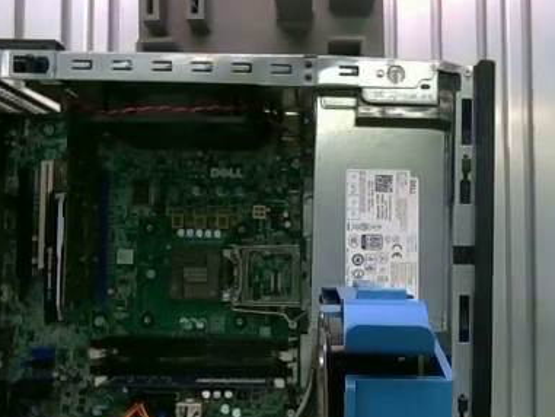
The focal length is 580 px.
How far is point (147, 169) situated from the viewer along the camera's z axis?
48.8 centimetres

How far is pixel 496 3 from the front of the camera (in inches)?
19.71

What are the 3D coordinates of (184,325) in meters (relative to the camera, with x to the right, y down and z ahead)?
(-0.074, 0.095, 0.472)

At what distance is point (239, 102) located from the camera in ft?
1.134

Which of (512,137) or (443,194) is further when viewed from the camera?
(512,137)

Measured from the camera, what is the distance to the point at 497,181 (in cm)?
48.9

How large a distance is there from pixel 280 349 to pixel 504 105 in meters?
0.284

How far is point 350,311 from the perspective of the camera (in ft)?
0.389

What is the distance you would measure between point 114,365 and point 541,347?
14.06 inches

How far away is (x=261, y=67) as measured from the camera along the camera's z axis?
1.076ft

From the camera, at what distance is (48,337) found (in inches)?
18.92

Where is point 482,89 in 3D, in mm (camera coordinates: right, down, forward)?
(117, -67, 322)

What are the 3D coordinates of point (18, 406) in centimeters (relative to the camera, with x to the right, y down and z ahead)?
(-18.7, 14.3, 42.8)

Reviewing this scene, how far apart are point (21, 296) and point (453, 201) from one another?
354mm

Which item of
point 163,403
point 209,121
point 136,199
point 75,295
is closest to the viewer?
point 209,121

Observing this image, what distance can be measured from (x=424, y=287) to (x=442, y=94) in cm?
11.2

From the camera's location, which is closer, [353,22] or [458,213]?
[458,213]

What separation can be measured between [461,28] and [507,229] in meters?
0.181

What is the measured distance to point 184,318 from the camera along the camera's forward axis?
476mm

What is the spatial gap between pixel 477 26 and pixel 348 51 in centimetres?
12.7

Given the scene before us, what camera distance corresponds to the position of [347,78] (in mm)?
327

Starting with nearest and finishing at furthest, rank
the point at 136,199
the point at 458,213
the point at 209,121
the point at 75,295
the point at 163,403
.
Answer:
the point at 458,213 < the point at 209,121 < the point at 75,295 < the point at 163,403 < the point at 136,199

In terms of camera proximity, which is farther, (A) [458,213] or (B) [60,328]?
(B) [60,328]
